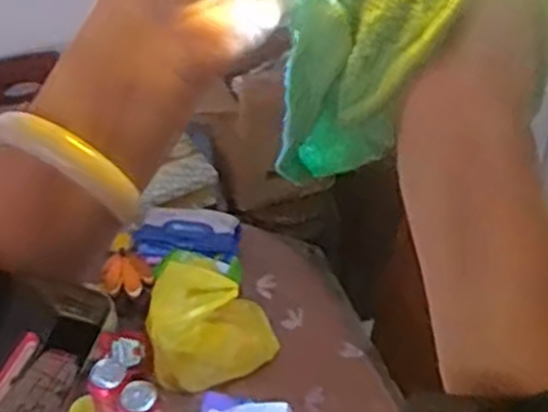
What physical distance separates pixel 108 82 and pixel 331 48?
9.4cm

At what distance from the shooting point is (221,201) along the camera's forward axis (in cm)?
202.3

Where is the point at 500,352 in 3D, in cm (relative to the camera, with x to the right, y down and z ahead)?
(9.1, 5.8, 30.7)

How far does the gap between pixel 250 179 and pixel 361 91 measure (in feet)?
5.491

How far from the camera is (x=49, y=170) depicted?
0.298 m

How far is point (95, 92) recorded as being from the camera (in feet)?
0.983

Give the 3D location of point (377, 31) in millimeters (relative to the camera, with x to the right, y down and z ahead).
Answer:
(40, -67, 304)

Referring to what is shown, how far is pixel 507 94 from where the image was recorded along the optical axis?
0.985 ft

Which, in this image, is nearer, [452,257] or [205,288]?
[452,257]

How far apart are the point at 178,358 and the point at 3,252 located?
99.1 cm

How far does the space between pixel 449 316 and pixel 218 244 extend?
130.5 centimetres

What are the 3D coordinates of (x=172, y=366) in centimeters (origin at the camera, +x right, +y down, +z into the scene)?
(-16.5, 26.1, 124.5)

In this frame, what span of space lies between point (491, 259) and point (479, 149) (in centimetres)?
4.3

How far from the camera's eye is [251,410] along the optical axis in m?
1.109

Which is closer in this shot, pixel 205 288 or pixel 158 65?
pixel 158 65

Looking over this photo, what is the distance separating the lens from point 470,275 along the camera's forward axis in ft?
1.004

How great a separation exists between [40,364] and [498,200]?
17.9 centimetres

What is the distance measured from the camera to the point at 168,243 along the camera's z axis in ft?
5.198

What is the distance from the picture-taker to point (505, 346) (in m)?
0.307

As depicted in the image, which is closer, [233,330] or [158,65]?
[158,65]

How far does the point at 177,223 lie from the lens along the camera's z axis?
160.0 centimetres
